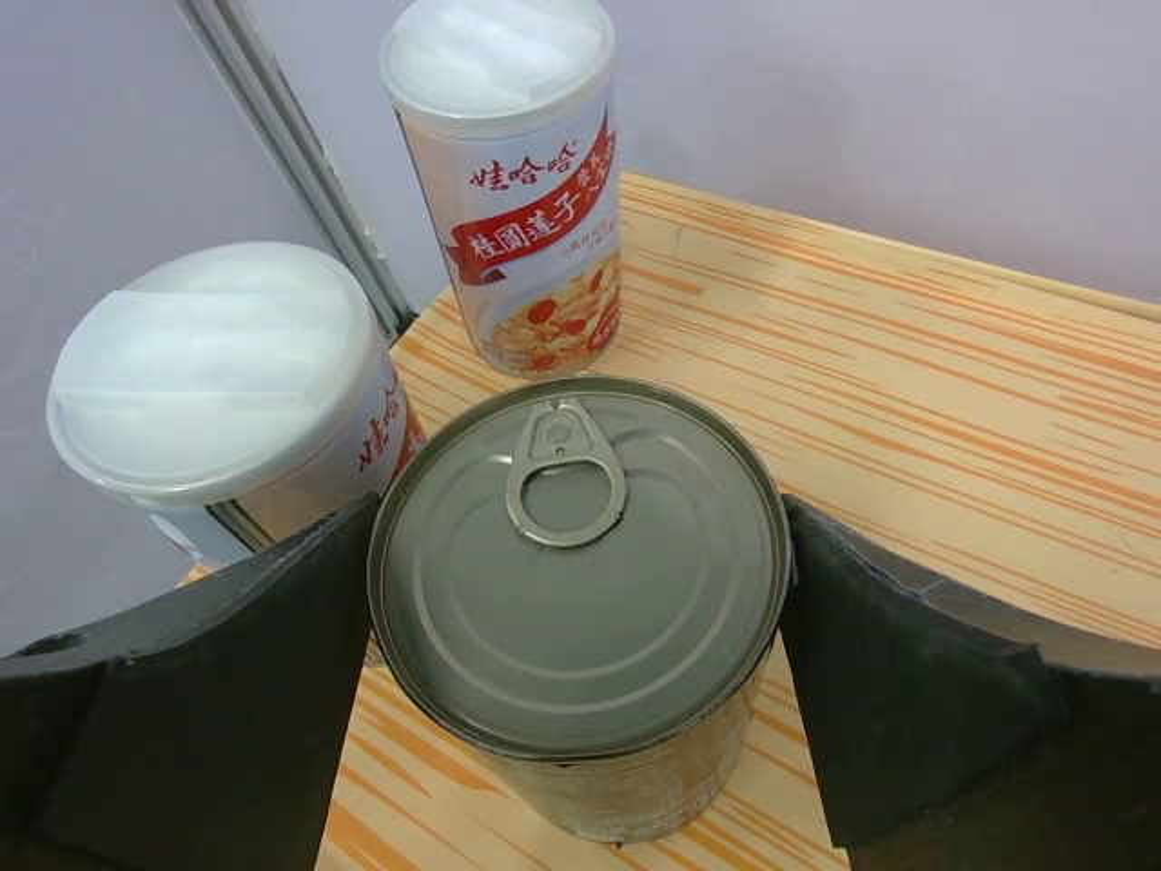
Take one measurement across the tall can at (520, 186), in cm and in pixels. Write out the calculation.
True span ≈ 6.2 cm
Edge pixels: (423, 190), (617, 184)
Span in the image = √((617 - 423)² + (190 - 184)²) = 194 px
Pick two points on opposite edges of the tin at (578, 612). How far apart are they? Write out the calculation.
True span ≈ 6.9 cm
Edge pixels: (465, 740), (737, 434)
Span in the image = √((737 - 465)² + (740 - 434)²) = 409 px
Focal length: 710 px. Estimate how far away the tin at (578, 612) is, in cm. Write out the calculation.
Distance = focal length × true span / span in the image = 710 × 6.9 / 409 = 12.0 cm
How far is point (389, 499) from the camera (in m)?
0.13
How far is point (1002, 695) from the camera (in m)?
0.07
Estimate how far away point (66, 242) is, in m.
0.49
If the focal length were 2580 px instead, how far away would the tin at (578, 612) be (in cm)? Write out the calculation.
Distance = focal length × true span / span in the image = 2580 × 6.9 / 409 = 43.5 cm
